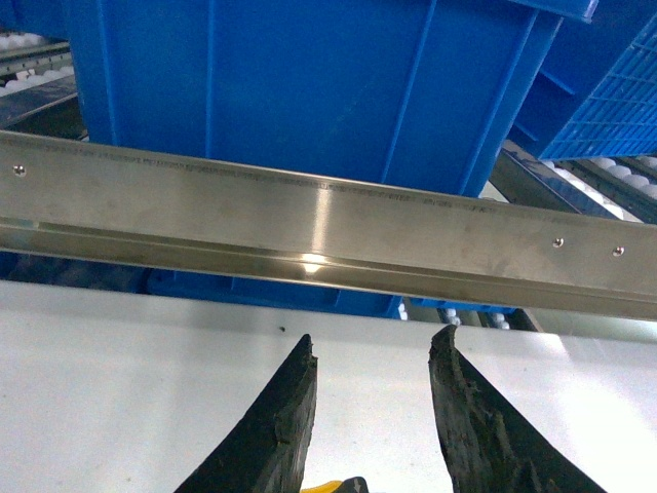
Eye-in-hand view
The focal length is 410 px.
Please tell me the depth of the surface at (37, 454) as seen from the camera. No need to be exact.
It's about 29cm away.

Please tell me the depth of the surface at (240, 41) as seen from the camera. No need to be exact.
It's about 26cm away.

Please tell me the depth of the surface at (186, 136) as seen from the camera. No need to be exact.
It's about 29cm away.

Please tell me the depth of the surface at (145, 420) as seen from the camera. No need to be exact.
It's about 32cm away.

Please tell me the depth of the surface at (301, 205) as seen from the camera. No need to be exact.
It's about 29cm away.

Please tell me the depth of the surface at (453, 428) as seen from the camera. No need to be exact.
It's about 8cm away.

